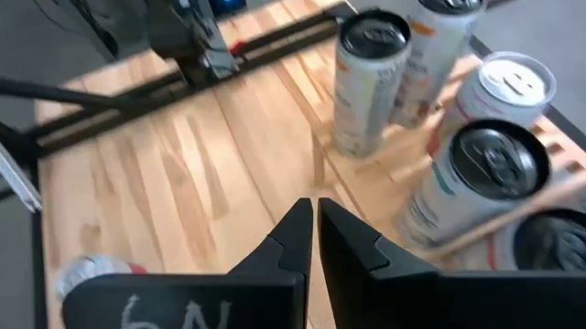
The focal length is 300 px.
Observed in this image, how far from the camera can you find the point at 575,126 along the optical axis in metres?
1.422

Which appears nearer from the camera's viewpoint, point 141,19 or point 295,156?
point 295,156

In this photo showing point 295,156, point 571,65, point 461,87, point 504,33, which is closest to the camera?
point 461,87

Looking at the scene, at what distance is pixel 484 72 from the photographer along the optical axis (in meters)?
0.240

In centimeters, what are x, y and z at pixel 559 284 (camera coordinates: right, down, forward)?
(3.2, 1.5, 3.5)

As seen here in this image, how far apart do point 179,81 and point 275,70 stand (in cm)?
21.0

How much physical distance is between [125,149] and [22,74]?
189.9 centimetres

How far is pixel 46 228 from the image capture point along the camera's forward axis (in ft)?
1.727

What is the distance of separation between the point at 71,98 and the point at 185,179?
245 millimetres

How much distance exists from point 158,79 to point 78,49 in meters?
1.751

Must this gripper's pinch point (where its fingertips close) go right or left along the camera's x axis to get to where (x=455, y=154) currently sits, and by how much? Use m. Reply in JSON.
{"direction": "right", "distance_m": 0.087}

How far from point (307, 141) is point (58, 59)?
6.851ft

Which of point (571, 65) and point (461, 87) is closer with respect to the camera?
point (461, 87)

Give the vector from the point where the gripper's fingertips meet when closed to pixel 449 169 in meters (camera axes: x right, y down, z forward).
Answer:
(0.083, -0.014, 0.066)

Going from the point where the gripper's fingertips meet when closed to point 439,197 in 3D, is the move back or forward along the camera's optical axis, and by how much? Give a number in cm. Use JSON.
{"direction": "forward", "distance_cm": 8.3}

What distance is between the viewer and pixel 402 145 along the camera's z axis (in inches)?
13.84

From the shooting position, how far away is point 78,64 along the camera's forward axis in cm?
183.9

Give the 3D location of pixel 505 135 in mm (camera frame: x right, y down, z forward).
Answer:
(128, -16, 176)

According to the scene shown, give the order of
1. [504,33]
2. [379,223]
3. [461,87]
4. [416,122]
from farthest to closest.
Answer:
[504,33] > [416,122] > [379,223] > [461,87]

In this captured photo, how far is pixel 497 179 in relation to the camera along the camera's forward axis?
16.4cm

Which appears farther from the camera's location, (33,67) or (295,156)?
(33,67)

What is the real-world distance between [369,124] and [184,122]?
43.9 cm

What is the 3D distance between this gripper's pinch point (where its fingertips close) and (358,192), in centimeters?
23.1

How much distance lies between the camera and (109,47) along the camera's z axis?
154.7 cm

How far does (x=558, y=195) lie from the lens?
0.815 ft

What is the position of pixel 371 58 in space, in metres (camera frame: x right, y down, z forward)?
(0.058, -0.075, 0.217)

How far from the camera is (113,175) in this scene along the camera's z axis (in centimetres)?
56.4
